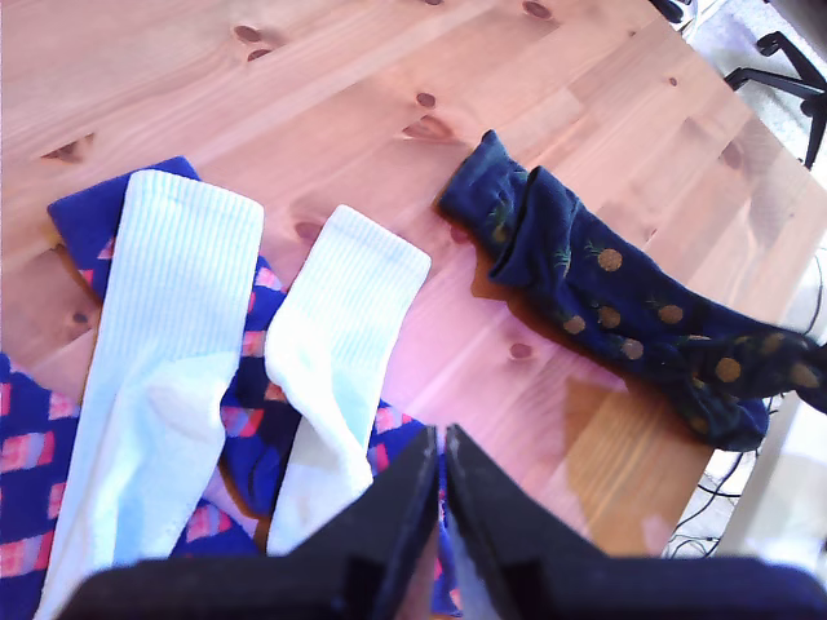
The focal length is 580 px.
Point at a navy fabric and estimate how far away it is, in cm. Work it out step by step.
Position in the image: (716, 361)
Opposite edges: (447, 187), (767, 396)
Size in pixels = sqrt((767 - 447)**2 + (396 - 187)**2) = 382 px
True size ~ 23.6 cm
Depth = focal length * true size / size in pixels = 580 * 23.6 / 382 = 35.8 cm
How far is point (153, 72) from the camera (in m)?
0.35
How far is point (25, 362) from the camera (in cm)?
27.3
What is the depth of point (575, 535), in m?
0.09
